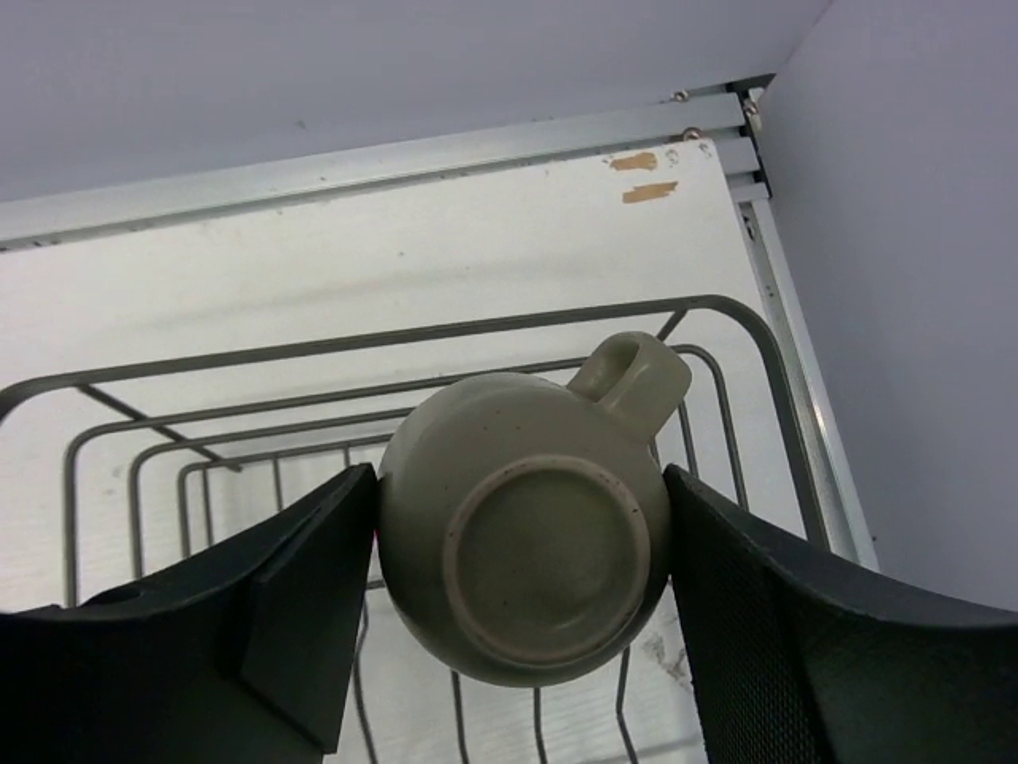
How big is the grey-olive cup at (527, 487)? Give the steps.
Actual span ~ 6.0 cm
Edges: (504, 684), (540, 379)
Span in pixels = sqrt((540 - 504)**2 + (684 - 379)**2) = 307 px
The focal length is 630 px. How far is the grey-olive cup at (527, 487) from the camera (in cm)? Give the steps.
Distance = focal length * actual span / span in pixels = 630 * 6.0 / 307 = 12.3 cm
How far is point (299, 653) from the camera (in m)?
0.093
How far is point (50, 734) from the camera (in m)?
0.049
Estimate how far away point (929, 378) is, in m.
0.289
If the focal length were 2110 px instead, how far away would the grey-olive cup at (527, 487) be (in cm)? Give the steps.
Distance = focal length * actual span / span in pixels = 2110 * 6.0 / 307 = 41.2 cm
